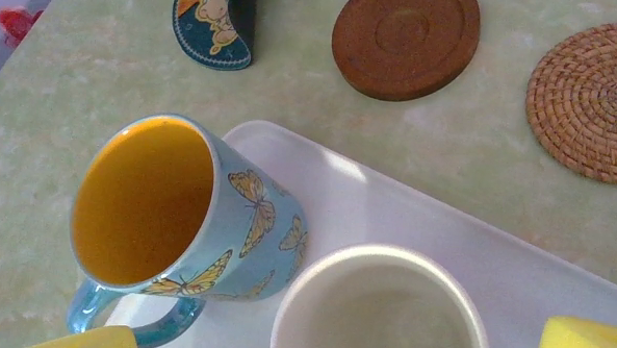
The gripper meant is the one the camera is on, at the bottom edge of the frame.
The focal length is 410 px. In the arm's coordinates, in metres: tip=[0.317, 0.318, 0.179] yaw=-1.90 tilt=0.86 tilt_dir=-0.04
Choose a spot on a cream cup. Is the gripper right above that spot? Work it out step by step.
Cream cup: at (380, 338)
Going straight down, the gripper lands at: (426, 341)
Error right in the picture ≈ -0.027 m
Error up in the picture ≈ 0.002 m
Picture right, in the arm's axes = (cos(yaw), sin(yaw)) = (cos(-1.90), sin(-1.90)) = (-0.323, -0.946)
Picture up, in the arm's axes = (-sin(yaw), cos(yaw)) = (0.946, -0.323)
Move = error right · picture right + error up · picture up = -0.027 · (-0.323, -0.946) + 0.002 · (0.946, -0.323) = (0.011, 0.025) m
New position = tip + move = (0.317, 0.318) + (0.011, 0.025) = (0.328, 0.343) m
Length of the move = √(0.011² + 0.025²) = 0.027 m
Lined up (within 0.02 m)? 0.027 ≥ 0.02, so no
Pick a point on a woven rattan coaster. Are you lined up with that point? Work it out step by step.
Woven rattan coaster: at (603, 103)
Going straight down, the gripper lands at: (426, 341)
Error right in the picture ≈ 0.119 m
Error up in the picture ≈ 0.131 m
Picture right, in the arm's axes = (cos(yaw), sin(yaw)) = (cos(-1.90), sin(-1.90)) = (-0.323, -0.946)
Picture up, in the arm's axes = (-sin(yaw), cos(yaw)) = (0.946, -0.323)
Move = error right · picture right + error up · picture up = 0.119 · (-0.323, -0.946) + 0.131 · (0.946, -0.323) = (0.085, -0.155) m
New position = tip + move = (0.317, 0.318) + (0.085, -0.155) = (0.402, 0.163) m
Length of the move = √(0.085² + (-0.155)²) = 0.177 m
Lined up (within 0.02 m)? 0.177 ≥ 0.02, so no
